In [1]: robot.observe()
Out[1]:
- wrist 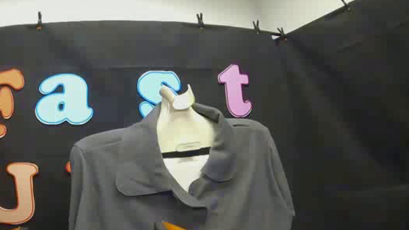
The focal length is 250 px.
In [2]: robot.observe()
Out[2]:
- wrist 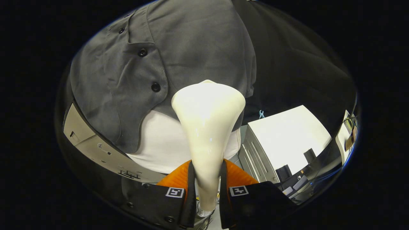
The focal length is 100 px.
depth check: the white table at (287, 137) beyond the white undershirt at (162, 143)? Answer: yes
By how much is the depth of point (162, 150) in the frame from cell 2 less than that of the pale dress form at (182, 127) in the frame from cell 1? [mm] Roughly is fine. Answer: 257 mm
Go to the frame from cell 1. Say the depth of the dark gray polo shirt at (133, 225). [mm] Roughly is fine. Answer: 373 mm
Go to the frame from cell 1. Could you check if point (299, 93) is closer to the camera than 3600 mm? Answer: yes
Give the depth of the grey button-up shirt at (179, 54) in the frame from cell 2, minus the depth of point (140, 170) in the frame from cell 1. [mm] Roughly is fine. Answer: -274 mm
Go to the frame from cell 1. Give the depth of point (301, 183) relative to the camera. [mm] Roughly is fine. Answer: 1334 mm
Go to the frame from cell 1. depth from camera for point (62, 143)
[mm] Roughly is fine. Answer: 891 mm
